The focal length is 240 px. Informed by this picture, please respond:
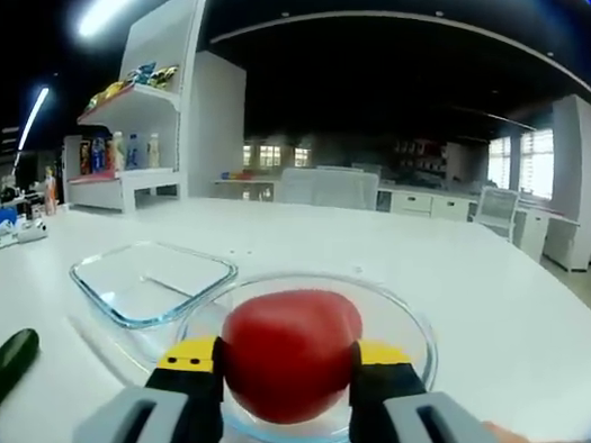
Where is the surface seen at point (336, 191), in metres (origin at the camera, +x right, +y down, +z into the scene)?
(0.179, -0.132, 1.033)

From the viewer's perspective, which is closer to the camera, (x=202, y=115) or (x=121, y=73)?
(x=121, y=73)

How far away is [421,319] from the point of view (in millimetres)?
144

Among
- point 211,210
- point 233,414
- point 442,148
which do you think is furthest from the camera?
point 442,148

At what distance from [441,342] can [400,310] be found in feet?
0.32

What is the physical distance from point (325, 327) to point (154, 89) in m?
1.15

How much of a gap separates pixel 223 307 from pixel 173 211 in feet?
2.49

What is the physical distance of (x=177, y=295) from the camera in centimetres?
27.6

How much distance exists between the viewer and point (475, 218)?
6.078 ft

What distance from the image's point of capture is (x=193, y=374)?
66mm

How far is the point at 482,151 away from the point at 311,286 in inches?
180.13

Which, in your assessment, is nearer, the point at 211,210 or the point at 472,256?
the point at 472,256

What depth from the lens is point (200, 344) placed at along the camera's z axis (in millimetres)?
86

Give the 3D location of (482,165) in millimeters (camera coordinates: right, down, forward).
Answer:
(3274, -984, 3100)

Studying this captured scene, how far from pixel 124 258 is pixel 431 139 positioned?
421.9 cm

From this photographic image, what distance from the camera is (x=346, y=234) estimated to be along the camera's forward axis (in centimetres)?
58.9

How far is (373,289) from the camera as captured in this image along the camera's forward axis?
19.3cm

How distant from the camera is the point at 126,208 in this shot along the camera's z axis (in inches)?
30.68

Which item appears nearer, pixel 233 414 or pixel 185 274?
pixel 233 414

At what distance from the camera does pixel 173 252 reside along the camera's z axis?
279 millimetres

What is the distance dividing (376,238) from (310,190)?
0.58 metres

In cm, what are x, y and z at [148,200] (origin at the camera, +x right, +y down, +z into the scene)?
(-79.7, -11.7, 110.3)

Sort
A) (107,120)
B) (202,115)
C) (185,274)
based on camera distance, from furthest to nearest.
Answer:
1. (202,115)
2. (107,120)
3. (185,274)
